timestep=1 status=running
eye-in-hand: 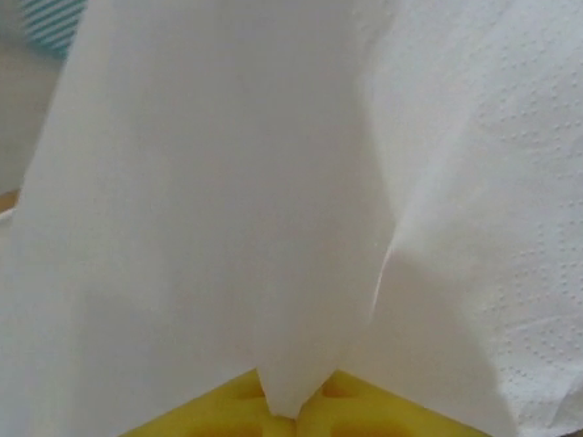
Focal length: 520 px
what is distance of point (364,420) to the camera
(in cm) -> 7.2
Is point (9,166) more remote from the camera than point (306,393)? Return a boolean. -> true
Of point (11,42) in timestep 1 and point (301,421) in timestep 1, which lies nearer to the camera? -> point (301,421) in timestep 1
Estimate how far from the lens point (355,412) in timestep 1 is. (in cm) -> 7.3
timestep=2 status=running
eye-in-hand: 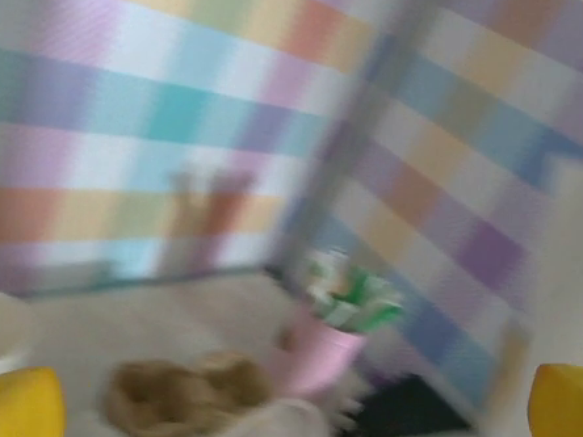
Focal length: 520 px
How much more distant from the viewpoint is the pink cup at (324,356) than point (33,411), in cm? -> 65.3
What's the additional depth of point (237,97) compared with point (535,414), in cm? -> 68.7
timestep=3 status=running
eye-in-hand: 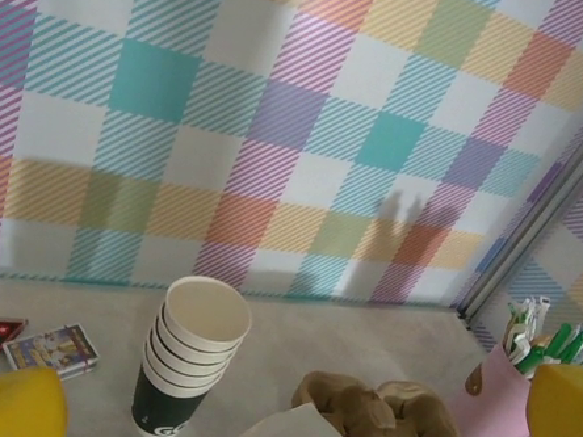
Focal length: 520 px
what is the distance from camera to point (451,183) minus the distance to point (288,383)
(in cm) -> 14.4
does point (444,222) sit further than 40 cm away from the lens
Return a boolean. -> true
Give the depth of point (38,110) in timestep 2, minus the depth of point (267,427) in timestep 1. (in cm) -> 52.8
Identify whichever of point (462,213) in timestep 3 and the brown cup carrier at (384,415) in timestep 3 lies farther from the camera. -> point (462,213) in timestep 3
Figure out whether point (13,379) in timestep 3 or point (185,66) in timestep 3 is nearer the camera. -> point (13,379) in timestep 3
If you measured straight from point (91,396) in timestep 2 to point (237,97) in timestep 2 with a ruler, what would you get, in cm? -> 45.9
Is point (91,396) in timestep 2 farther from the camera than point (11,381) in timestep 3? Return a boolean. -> true
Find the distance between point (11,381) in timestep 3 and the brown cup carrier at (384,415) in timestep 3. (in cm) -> 61.5
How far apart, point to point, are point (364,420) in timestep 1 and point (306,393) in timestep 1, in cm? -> 1.0
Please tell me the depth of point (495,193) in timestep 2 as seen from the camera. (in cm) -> 83.6
